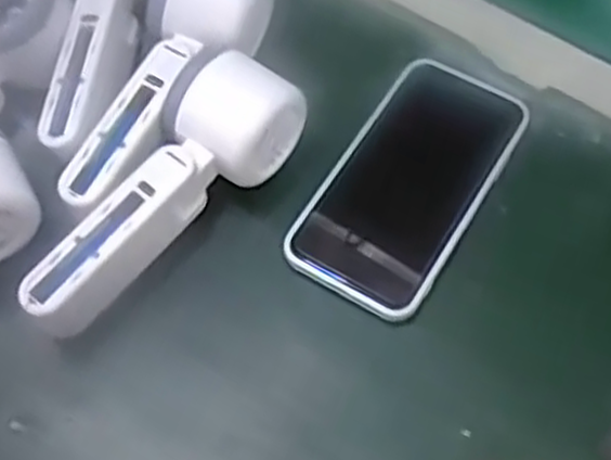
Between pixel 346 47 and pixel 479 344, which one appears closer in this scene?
pixel 479 344

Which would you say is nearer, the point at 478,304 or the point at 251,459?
the point at 251,459

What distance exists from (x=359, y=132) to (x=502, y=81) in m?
0.09

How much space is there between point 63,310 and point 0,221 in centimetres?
5.4

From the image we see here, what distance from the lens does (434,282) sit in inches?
15.97

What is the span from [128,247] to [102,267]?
0.01 m

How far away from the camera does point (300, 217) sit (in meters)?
0.42

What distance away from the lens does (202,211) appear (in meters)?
0.42

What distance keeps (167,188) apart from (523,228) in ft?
0.58

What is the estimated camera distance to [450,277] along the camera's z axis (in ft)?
1.34

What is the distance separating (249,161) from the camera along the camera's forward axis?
0.40 metres

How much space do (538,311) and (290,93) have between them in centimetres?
16.1

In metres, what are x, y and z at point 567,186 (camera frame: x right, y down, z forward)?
(0.134, -0.022, 0.425)

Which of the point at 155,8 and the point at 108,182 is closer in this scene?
the point at 108,182

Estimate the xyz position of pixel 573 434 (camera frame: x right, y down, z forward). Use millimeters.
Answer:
(120, 91, 375)

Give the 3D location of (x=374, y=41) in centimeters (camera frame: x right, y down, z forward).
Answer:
(3.8, -10.3, 45.6)

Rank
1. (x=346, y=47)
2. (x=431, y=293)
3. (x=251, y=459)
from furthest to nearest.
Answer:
(x=346, y=47), (x=431, y=293), (x=251, y=459)

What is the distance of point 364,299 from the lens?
0.40m

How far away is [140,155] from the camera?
0.40 metres

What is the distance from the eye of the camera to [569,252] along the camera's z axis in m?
0.42

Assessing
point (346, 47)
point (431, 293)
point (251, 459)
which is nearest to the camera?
point (251, 459)

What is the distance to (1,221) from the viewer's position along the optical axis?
0.39m

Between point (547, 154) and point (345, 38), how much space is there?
12.5cm
